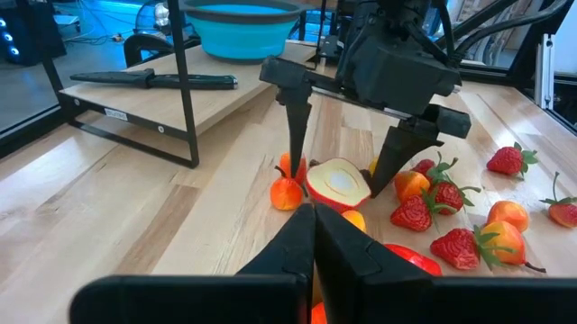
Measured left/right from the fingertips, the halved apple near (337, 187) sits 3.2 centimeters to the right.
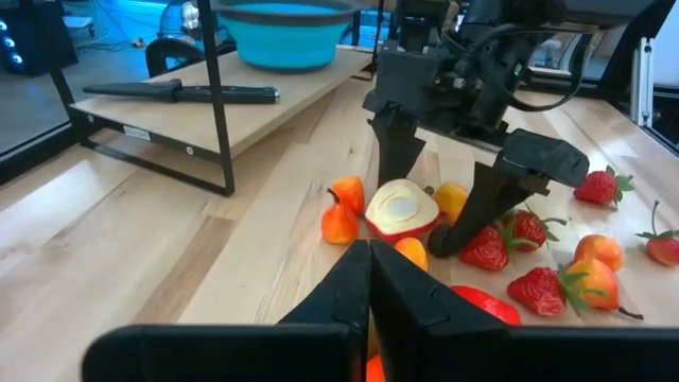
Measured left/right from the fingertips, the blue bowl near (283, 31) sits 8.4 centimeters to the left.
